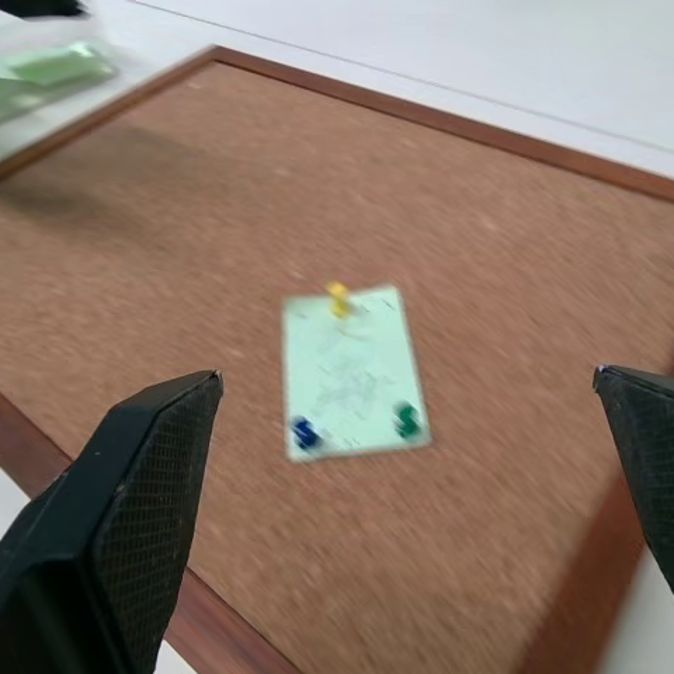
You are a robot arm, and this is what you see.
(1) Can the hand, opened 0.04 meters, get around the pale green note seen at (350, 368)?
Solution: No.
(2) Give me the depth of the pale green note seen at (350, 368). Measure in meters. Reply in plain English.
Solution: The camera is separated from the pale green note seen at (350, 368) by 0.217 meters.
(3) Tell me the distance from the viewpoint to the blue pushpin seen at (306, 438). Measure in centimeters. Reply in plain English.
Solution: Looking through the camera, the blue pushpin seen at (306, 438) is about 19.6 centimeters away.
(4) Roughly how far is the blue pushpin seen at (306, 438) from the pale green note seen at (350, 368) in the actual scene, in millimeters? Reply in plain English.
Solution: Going straight from the blue pushpin seen at (306, 438) to the pale green note seen at (350, 368) covers 35 millimeters.
